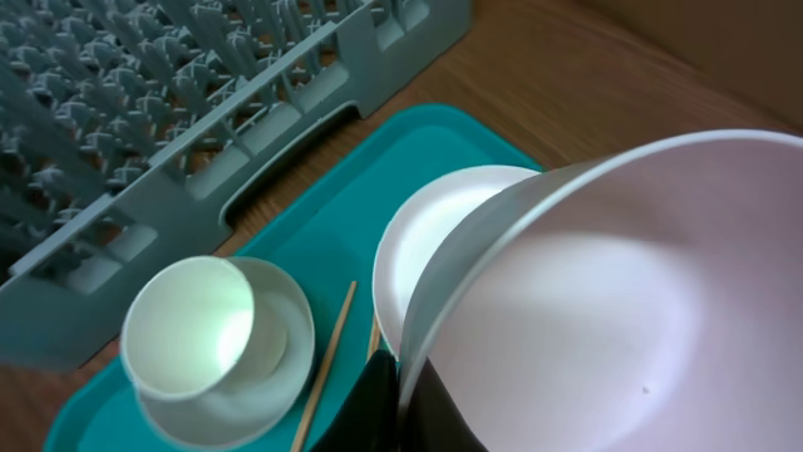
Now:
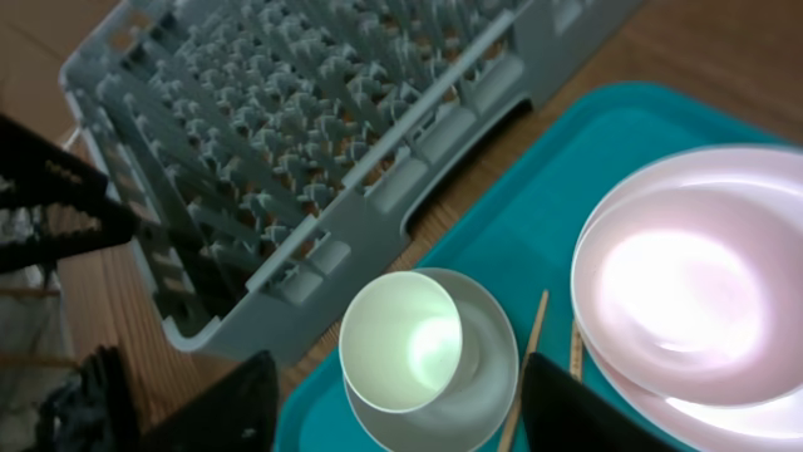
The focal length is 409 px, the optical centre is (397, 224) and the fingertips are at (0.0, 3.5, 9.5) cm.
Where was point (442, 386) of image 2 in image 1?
[230, 368]
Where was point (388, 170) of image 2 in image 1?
[213, 159]
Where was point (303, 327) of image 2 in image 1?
[95, 322]
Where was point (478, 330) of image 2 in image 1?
[286, 320]
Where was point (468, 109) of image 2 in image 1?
[294, 108]
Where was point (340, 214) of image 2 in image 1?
[144, 194]
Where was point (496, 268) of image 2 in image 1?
[311, 261]
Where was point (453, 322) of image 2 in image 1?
[249, 305]
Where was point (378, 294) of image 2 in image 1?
[173, 279]
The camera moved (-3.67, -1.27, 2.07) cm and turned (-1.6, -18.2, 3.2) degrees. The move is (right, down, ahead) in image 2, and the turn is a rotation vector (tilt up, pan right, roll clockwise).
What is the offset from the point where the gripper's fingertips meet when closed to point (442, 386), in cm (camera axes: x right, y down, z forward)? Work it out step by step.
Same point in image 1: (230, 368)
Lens distortion: small
Corrected for the turn = (230, 368) rotated by (1.6, 18.2, -3.2) degrees = (376, 351)
Parallax in x = 376 - 442 = -66 px
Pixels from centre = 376 - 397 = -21 px
Depth = (focal length * move right - pixels from centre * move ahead) / parallax = (409 * (-3.67) - (-21) * 2.07) / (-66) = (-1501.03 - (-43.47)) / (-66) = -1457.56 / (-66) = 22.1 cm
Right of the camera = (x - centre x) * depth / focal length = (442 - 397) * 22.1 / 409 = 2.4 cm
Down from the camera = (y - centre y) * depth / focal length = (386 - 224) * 22.1 / 409 = 8.8 cm
From the fingertips = (right, down, depth) - fingertips = (2.4, 8.8, 22.1) - (0.0, 3.5, 9.5) = (2.4, 5.3, 12.6) cm
Would closing now pinch that exact spot? no
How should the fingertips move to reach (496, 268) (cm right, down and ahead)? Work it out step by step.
Same point in image 1: (311, 261)
Lens distortion: small
Corrected for the turn = (311, 261) rotated by (1.6, 18.2, -3.2) degrees = (444, 250)
Parallax in x = 444 - 496 = -52 px
Pixels from centre = 444 - 397 = 47 px
Depth = (focal length * move right - pixels from centre * move ahead) / parallax = (409 * (-3.67) - 47 * 2.07) / (-52) = (-1501.03 - 97.29) / (-52) = -1598.32 / (-52) = 30.7 cm
Right of the camera = (x - centre x) * depth / focal length = (496 - 397) * 30.7 / 409 = 7.4 cm
Down from the camera = (y - centre y) * depth / focal length = (268 - 224) * 30.7 / 409 = 3.3 cm
From the fingertips = (right, down, depth) - fingertips = (7.4, 3.3, 30.7) - (0.0, 3.5, 9.5) = (7.4, -0.2, 21.2) cm
Would closing now pinch that exact spot? no
